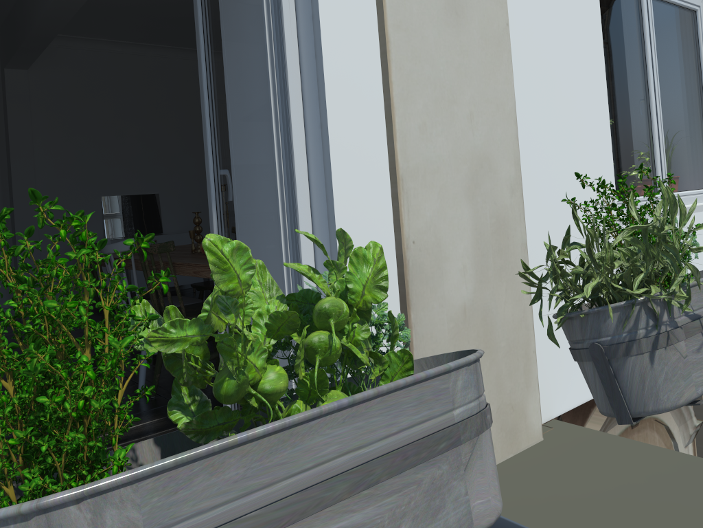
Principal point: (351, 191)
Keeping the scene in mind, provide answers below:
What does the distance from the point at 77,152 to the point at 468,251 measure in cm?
618

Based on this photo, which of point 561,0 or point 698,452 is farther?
point 698,452

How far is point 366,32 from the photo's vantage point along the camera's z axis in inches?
77.1

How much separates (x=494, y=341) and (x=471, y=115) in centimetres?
80

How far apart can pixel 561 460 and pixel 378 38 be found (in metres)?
1.57

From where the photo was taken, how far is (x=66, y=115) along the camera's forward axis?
6999 mm

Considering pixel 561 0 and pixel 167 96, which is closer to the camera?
pixel 561 0

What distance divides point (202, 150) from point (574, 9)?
19.9 ft

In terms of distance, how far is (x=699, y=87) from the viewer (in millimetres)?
3909

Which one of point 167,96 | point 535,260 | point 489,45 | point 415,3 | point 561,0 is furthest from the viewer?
point 167,96

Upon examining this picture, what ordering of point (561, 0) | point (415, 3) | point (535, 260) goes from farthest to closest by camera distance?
point (561, 0) → point (535, 260) → point (415, 3)

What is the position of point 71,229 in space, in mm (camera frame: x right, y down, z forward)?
(-3225, 438, 6952)

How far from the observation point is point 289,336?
1.91 ft

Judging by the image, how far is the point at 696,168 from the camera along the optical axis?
3.80m

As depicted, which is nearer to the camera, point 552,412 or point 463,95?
point 463,95

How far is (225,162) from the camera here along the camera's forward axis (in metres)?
14.3

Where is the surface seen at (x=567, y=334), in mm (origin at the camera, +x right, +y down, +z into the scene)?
(321, 212, 900)

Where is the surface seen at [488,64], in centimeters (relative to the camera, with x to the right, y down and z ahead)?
(50, -46, 220)

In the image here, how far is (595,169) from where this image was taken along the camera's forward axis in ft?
9.15

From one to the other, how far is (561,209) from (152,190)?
19.8 feet

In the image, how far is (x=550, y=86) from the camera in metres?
2.60

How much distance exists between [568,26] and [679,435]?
7.00 feet

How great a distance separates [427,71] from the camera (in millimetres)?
1992
